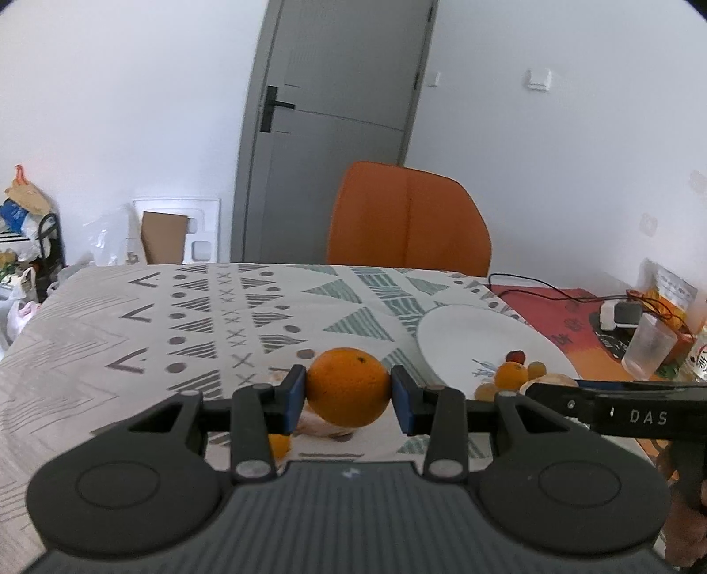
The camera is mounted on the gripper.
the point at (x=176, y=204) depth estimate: 139.9 cm
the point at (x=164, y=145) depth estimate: 125.6 cm
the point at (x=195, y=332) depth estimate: 31.7 cm
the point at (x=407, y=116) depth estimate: 159.5 cm
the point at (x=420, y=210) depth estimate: 84.1 cm
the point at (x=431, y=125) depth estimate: 146.2 cm
